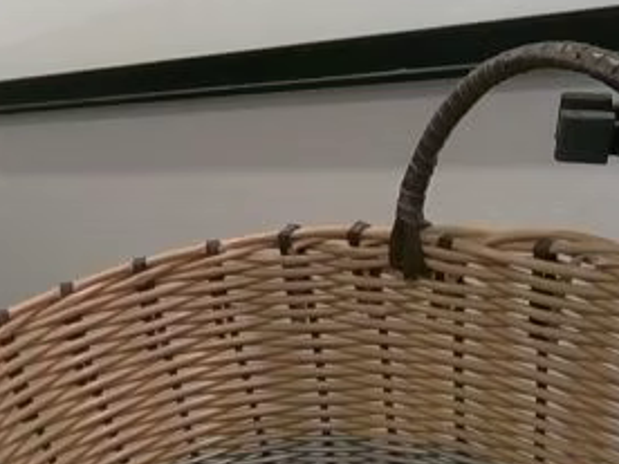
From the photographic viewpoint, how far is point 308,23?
1.156m

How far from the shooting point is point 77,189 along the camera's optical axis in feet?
5.079

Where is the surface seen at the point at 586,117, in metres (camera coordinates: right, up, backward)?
(0.103, 0.043, -0.361)

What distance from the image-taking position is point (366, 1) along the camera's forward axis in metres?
1.105

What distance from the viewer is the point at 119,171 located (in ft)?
4.840

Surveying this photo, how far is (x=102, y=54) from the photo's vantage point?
137.1 cm

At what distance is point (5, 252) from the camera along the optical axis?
5.713ft

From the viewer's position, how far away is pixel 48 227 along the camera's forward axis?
5.385ft

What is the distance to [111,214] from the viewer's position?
60.26 inches

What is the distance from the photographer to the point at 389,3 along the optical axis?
1089 millimetres
